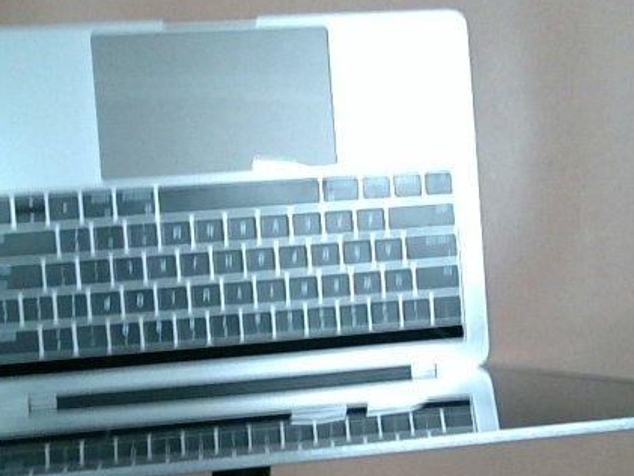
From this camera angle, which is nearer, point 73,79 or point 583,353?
point 73,79

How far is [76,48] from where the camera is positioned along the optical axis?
32.5cm

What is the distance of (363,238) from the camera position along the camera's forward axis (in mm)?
344

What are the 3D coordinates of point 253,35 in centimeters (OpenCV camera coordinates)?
(-3.7, -11.6, 34.1)

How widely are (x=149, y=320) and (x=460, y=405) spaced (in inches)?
7.47

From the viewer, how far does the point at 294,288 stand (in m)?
0.335

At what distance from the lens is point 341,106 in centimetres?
34.6

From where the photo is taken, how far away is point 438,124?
0.354 m

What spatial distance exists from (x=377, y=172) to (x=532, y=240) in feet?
0.343

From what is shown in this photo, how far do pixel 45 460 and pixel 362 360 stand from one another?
0.615 feet

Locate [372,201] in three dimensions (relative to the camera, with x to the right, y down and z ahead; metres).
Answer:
(0.032, -0.021, 0.346)

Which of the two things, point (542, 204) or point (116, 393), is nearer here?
point (116, 393)

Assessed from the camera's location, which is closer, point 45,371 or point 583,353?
point 45,371

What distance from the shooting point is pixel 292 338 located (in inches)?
13.12

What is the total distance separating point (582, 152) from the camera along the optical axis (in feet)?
1.216

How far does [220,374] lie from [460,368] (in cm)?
14.1

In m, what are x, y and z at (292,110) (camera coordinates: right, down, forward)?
(-0.014, -0.073, 0.341)

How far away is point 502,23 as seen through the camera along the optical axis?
1.204 feet

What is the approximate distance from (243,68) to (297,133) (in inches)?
1.90

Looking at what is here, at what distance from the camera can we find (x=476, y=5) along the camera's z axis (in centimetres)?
36.5

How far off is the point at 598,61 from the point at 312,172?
192 mm
